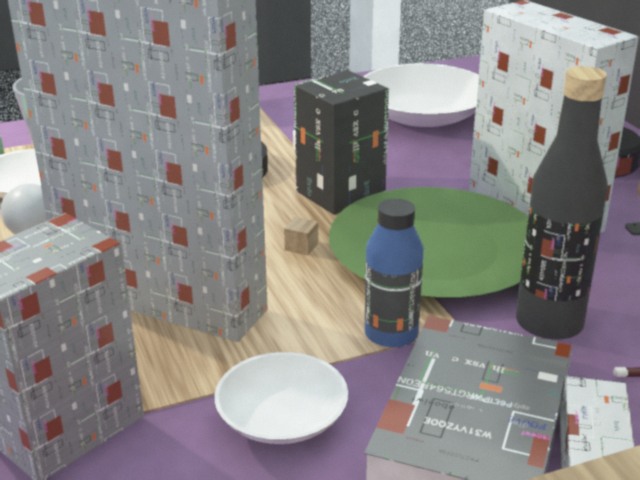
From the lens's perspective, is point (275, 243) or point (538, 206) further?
point (275, 243)

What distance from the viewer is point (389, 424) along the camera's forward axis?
2.191ft

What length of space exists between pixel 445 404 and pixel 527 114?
1.189 feet

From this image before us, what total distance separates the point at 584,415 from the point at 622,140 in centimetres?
49.9

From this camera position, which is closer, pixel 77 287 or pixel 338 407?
pixel 77 287

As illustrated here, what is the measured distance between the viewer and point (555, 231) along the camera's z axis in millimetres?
756

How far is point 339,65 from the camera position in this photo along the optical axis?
331.9cm

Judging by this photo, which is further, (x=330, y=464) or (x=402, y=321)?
(x=402, y=321)

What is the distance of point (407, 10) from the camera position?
3.878m

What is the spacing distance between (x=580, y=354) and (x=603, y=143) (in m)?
0.225

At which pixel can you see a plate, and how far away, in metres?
(450, 235), 0.948 metres

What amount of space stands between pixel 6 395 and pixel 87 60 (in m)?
0.264

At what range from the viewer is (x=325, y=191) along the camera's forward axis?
0.990m

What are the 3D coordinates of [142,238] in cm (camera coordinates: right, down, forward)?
(-15.1, -0.1, 79.1)

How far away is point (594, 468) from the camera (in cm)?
33.3

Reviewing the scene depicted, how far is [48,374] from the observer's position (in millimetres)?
631

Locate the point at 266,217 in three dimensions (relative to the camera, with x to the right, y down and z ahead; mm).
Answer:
(-57, -24, 990)

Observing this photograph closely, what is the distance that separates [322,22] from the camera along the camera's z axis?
3.745 m
